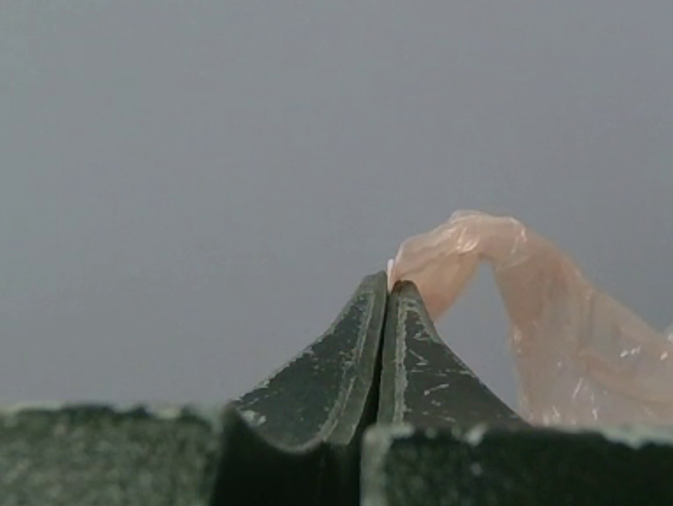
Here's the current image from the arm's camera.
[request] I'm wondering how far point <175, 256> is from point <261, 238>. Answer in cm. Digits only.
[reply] 6.1
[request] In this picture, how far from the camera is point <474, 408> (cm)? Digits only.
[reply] 8.1
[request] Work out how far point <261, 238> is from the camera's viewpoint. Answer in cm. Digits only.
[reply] 50.7
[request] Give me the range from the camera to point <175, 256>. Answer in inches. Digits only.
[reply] 19.8
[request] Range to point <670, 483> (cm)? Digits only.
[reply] 3.1
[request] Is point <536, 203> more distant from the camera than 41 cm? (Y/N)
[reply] Y.
